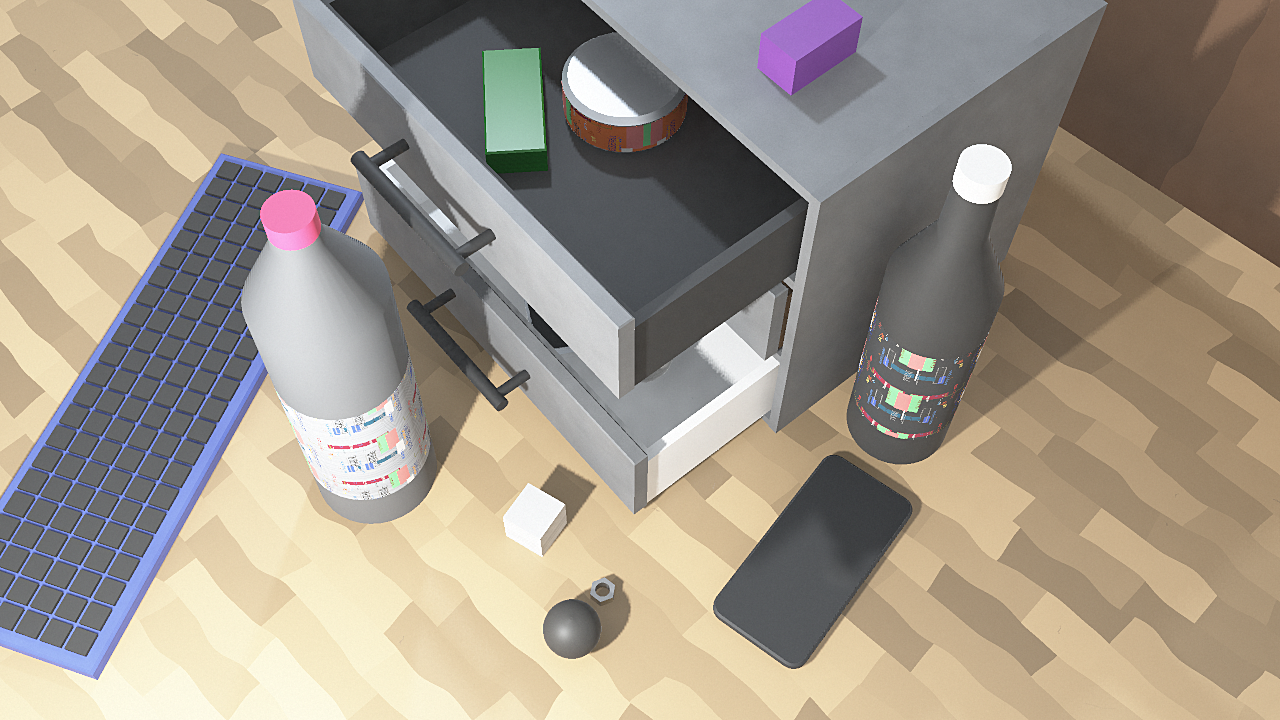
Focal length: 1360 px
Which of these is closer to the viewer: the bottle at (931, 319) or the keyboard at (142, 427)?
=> The bottle.
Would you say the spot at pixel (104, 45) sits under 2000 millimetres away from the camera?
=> Yes.
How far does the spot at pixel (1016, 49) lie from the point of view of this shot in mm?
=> Roughly 853 millimetres.
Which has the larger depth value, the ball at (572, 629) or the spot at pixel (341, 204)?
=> The spot at pixel (341, 204).
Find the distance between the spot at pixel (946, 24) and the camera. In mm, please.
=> Roughly 864 millimetres.
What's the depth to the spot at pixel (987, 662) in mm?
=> Roughly 935 millimetres.
